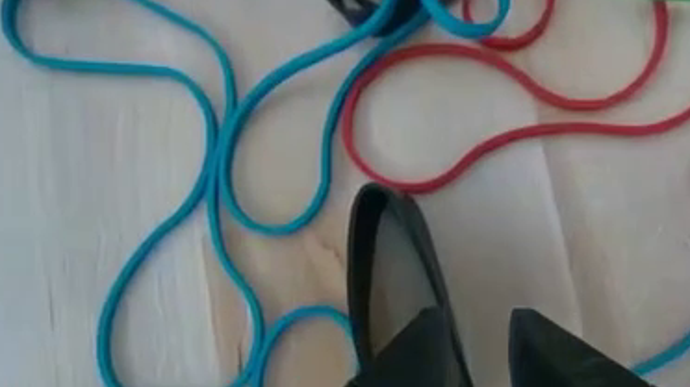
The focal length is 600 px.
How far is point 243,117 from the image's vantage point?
0.155 m

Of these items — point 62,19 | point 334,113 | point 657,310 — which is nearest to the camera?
point 657,310

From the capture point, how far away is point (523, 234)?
137 mm

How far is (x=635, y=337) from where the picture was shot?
0.128m

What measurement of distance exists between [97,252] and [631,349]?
0.132m

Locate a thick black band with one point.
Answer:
(392, 287)

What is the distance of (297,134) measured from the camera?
0.502 ft

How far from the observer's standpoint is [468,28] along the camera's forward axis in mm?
128

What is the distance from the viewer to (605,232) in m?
0.134

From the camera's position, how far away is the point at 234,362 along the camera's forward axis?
0.147 m

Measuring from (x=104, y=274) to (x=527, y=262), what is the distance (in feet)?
0.343

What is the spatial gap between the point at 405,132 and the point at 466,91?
18mm

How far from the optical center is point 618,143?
0.136 m

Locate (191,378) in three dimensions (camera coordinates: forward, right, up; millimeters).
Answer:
(149, -37, -45)

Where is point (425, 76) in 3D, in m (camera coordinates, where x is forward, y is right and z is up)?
(0.148, 0.020, 0.029)

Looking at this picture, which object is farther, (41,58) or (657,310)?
(41,58)

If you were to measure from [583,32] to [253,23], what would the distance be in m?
0.083

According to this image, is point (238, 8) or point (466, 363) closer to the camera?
point (466, 363)
